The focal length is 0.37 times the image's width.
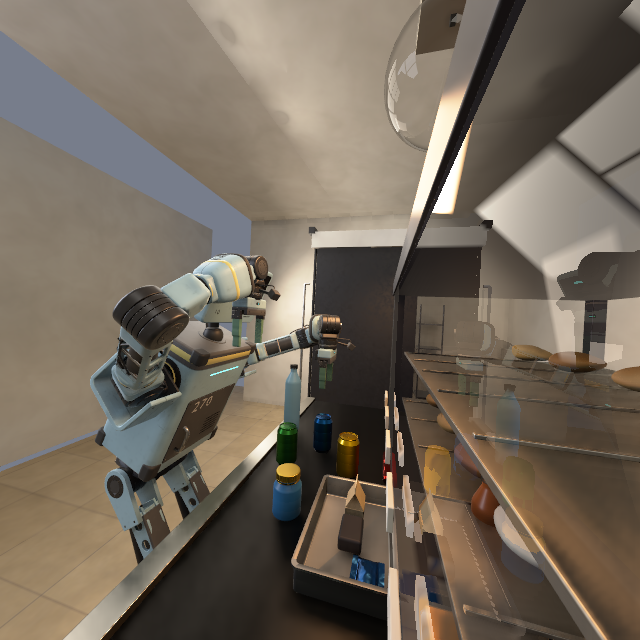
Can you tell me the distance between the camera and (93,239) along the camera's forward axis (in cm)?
276.1

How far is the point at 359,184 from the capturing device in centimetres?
283.0

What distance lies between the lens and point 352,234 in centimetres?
235.0

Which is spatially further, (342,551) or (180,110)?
(180,110)

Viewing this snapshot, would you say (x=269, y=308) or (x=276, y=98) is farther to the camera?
(x=269, y=308)

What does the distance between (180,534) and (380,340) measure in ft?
6.516

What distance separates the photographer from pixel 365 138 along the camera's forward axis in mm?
2109

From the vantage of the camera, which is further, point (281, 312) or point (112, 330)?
point (281, 312)

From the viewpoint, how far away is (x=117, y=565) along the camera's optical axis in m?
1.379

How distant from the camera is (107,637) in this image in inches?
14.32

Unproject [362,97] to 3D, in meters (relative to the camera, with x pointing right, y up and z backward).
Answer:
(0.283, 1.481, -1.722)

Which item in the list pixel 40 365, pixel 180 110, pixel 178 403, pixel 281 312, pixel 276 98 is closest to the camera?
pixel 178 403

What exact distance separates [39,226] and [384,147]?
3140mm

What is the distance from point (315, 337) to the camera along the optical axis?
3.278 ft

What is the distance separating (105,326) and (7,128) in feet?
6.001

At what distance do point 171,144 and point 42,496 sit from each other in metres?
2.936

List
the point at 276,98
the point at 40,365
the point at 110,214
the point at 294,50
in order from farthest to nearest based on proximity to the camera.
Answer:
the point at 110,214 → the point at 40,365 → the point at 276,98 → the point at 294,50

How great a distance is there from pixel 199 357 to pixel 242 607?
21.52 inches

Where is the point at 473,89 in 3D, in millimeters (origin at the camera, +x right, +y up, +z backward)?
(78, 117, -131)

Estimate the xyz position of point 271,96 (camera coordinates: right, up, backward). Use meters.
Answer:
(-0.328, 1.511, -1.749)

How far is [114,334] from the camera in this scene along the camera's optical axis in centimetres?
302.6

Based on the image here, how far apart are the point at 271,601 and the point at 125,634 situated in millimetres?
208

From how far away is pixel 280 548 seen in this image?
1.720 ft
